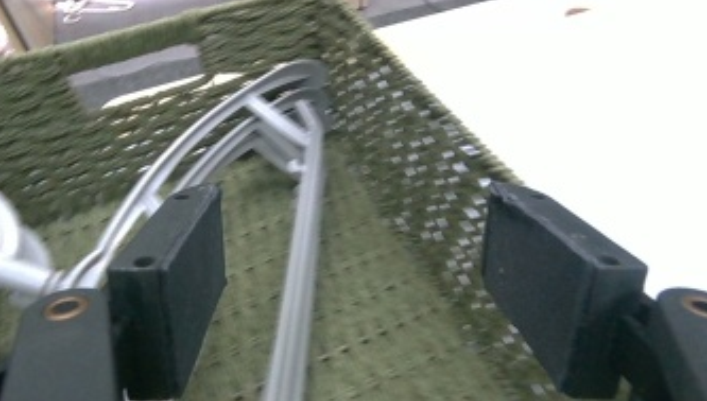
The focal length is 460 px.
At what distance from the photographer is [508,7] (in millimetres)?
550

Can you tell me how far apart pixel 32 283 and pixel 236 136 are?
0.149 meters

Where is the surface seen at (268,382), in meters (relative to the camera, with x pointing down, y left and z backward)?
(0.092, 0.043, -0.233)

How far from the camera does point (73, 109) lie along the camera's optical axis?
0.909 feet

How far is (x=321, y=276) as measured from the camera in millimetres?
288

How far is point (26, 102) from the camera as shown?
0.260m

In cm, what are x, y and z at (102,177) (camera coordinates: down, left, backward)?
(-1.7, 18.1, -31.8)

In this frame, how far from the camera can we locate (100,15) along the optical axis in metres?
1.678

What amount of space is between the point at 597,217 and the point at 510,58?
0.636ft

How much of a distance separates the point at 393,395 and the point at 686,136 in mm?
322

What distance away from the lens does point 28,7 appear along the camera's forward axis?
1348 millimetres

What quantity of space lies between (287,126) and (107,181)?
140 mm

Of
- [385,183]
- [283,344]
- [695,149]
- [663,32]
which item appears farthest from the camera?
[663,32]

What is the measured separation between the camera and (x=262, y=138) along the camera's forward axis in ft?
1.030

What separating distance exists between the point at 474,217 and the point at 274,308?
128mm

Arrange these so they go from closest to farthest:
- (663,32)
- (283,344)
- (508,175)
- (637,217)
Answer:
1. (508,175)
2. (283,344)
3. (637,217)
4. (663,32)

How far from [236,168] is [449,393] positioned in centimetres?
20.8

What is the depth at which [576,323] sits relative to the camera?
7.8cm

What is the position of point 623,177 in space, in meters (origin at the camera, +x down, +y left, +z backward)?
(-0.018, -0.199, -0.356)

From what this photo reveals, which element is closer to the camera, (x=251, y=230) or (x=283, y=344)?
(x=283, y=344)

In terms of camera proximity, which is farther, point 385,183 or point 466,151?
point 385,183

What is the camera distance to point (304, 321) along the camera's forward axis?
0.842 feet

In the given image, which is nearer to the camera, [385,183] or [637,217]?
[385,183]
